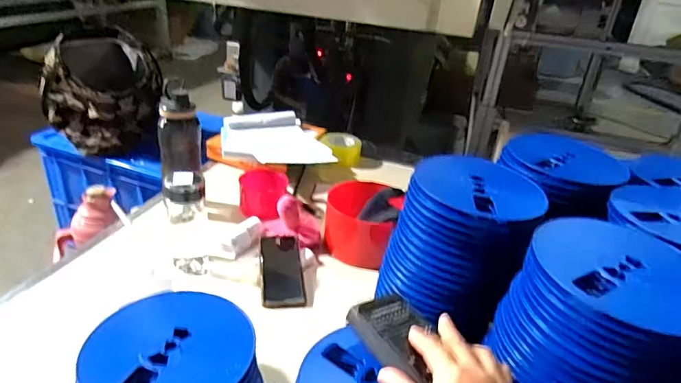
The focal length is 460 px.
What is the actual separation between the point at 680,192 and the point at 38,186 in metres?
1.94

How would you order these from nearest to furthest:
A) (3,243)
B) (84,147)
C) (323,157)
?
(323,157) < (84,147) < (3,243)

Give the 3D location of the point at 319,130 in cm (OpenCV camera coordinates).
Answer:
(-5.9, -17.3, 129.1)

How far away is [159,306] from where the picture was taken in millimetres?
529

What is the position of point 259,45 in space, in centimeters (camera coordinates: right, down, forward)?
(-32.0, -57.4, 180.4)

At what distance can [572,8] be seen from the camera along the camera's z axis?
1142 millimetres

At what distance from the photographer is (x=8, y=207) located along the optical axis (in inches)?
63.13

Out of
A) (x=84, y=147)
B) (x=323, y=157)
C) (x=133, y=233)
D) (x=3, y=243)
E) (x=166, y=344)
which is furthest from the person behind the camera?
(x=3, y=243)

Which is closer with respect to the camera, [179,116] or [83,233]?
[179,116]

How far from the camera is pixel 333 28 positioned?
1.64m

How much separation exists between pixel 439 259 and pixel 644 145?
4.191ft

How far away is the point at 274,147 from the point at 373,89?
950 millimetres

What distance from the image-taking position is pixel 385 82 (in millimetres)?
1951

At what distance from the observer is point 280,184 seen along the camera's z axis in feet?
3.18

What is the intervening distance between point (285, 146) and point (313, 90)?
687mm

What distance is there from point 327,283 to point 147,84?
83.5 cm

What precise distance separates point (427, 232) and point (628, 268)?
0.23m

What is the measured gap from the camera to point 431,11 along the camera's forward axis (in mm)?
1259

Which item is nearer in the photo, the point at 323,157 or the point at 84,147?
the point at 323,157

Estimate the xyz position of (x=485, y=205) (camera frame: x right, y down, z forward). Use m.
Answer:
(0.188, 0.018, 0.595)

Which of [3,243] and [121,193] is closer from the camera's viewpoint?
[121,193]

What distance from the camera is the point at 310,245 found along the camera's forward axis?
873 mm

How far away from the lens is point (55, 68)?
1.19m
